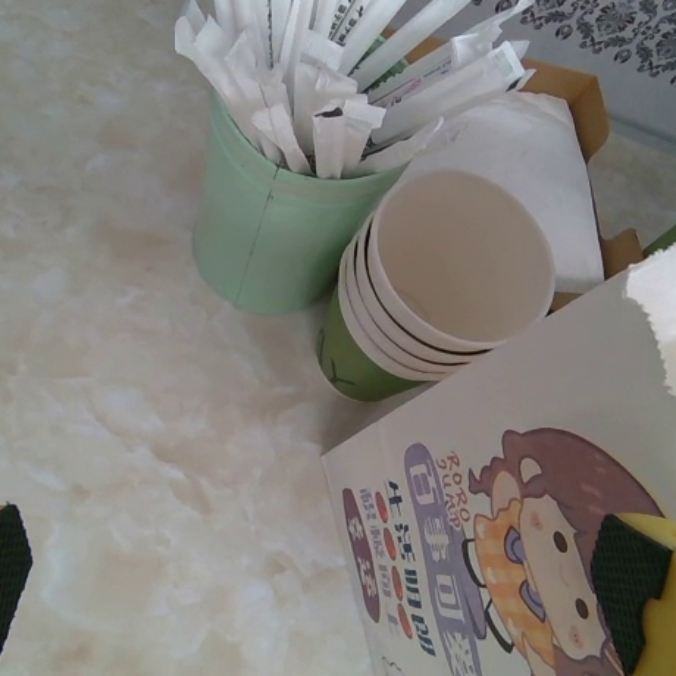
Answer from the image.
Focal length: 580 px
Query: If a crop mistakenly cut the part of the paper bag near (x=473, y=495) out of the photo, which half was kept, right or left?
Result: Left.
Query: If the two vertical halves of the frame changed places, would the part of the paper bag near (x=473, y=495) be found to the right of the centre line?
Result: No.
